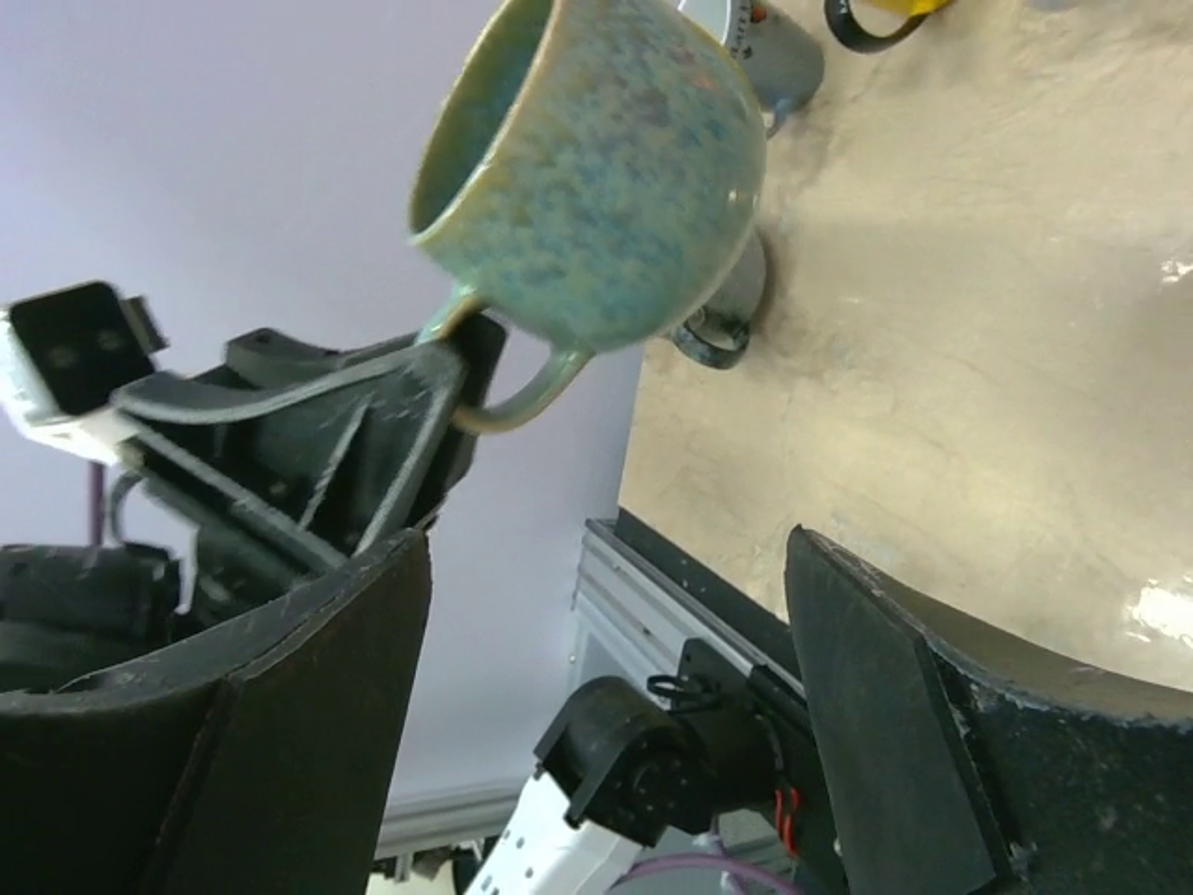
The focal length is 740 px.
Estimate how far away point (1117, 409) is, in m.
0.311
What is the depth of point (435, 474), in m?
0.255
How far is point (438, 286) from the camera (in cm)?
59.9
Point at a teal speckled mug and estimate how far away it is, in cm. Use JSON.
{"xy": [586, 196], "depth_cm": 19.1}
